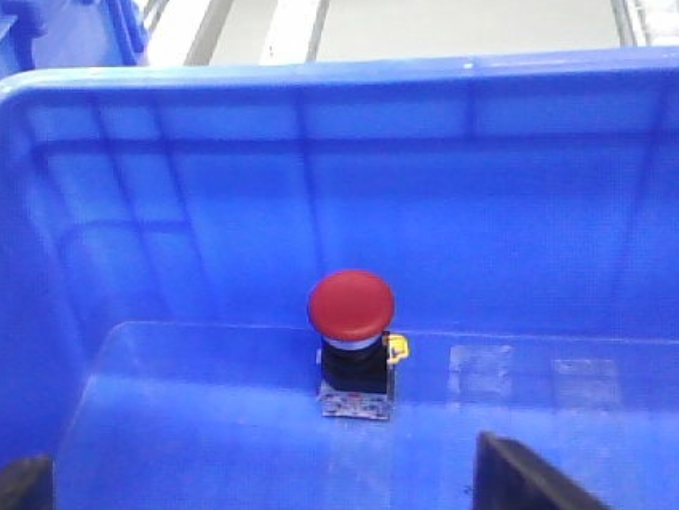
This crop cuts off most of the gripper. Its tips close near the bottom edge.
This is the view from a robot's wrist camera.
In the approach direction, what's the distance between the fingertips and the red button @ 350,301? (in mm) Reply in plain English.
The forward distance from the fingertips along the gripper's axis to the red button @ 350,301 is 205 millimetres.

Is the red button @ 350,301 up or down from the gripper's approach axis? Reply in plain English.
For pointing at the red button @ 350,301, the required vertical shift in the gripper's frame is down.

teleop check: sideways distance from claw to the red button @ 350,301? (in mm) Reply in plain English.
Compared with the fingertips, the red button @ 350,301 sits off to the side by 41 millimetres right.

